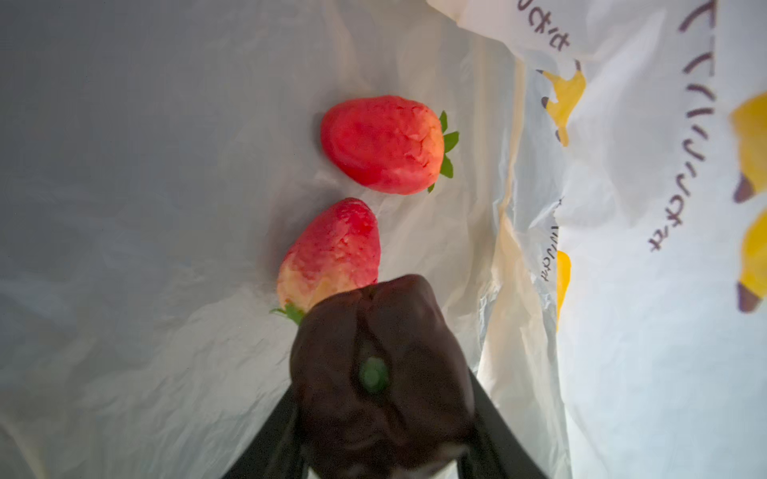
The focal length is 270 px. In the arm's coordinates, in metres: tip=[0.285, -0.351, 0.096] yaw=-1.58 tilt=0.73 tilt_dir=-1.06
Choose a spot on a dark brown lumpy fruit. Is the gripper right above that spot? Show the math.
Dark brown lumpy fruit: at (382, 372)
Going straight down, the gripper lands at: (381, 386)
Offset right in the picture ≈ -0.012 m
Offset up in the picture ≈ 0.019 m
Picture right, in the arm's axes = (cos(yaw), sin(yaw)) = (cos(-1.58), sin(-1.58)) = (-0.009, -1.000)
Picture up, in the arm's axes = (-sin(yaw), cos(yaw)) = (1.000, -0.009)
Move = offset right * picture right + offset up * picture up = -0.012 * (-0.009, -1.000) + 0.019 * (1.000, -0.009) = (0.019, 0.012) m
New position = tip + move = (0.285, -0.351) + (0.019, 0.012) = (0.304, -0.339) m
Distance to move = sqrt(0.019^2 + 0.012^2) = 0.022 m
Lined up (within 0.02 m)? 0.022 >= 0.02, so no
